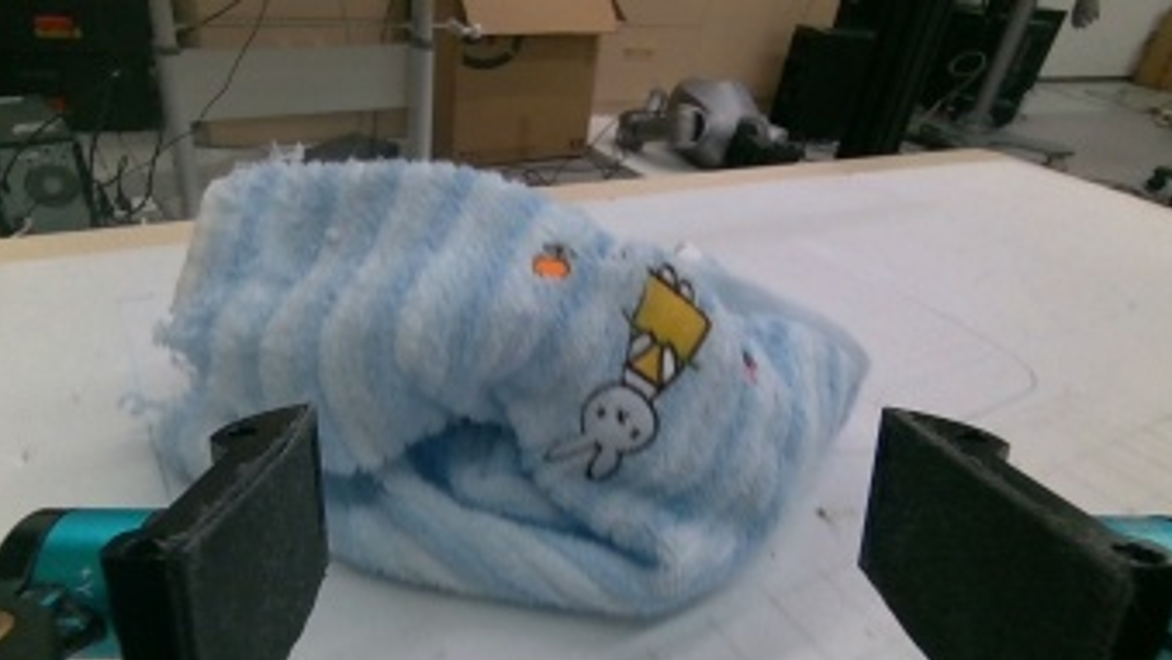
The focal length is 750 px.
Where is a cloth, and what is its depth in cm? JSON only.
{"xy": [516, 430], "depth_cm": 18.3}
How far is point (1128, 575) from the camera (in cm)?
6.3
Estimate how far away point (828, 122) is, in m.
2.704
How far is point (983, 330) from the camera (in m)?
0.341
